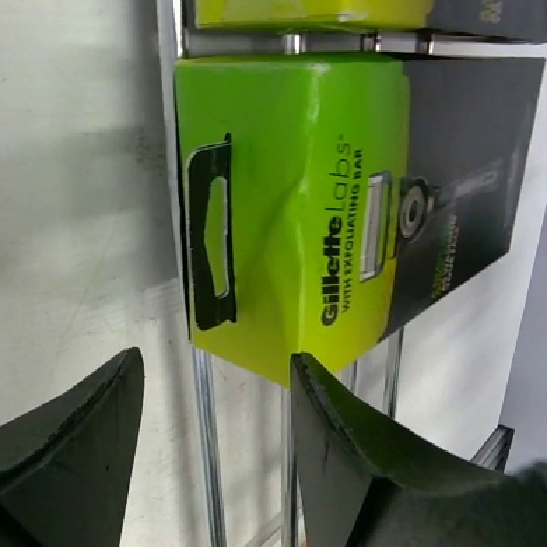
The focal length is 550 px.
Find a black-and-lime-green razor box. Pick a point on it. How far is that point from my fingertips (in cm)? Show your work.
Where the fingertips would meet: at (219, 360), depth ≈ 14.9 cm
Black-and-lime-green razor box: at (350, 179), depth ≈ 15.9 cm
Ahead = object depth − fingertip depth = 15.9 − 14.9 = 1.0 cm
Right of the fingertips ≈ 3.8 cm
Down from the fingertips ≈ -5.1 cm
Straight-line distance = √(ahead² + right² + down²) = √(1.0² + 3.8² + (-5.1)²) = 6.4 cm
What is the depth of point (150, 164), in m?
0.208
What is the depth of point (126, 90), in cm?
19.1
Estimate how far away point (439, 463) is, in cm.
7.5
